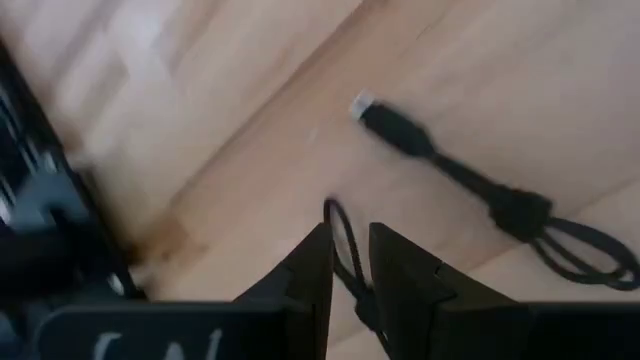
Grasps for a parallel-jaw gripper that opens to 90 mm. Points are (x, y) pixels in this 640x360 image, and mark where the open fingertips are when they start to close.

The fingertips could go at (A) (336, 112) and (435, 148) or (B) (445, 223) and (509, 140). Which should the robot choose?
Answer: B

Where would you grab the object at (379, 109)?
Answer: [[430, 211], [477, 125]]

